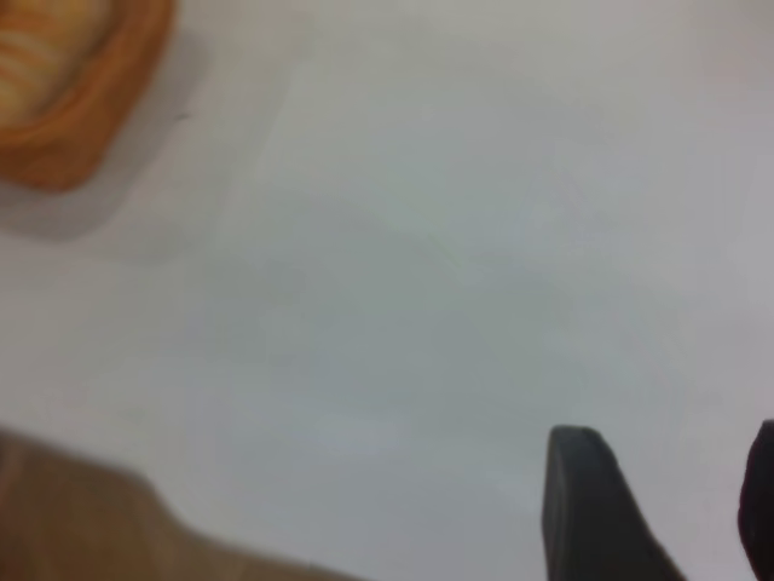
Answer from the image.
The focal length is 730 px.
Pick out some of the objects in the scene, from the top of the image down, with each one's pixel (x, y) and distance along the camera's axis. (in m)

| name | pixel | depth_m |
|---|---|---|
| bread roll | [42, 42] | 0.476 |
| brown basket | [62, 148] | 0.428 |

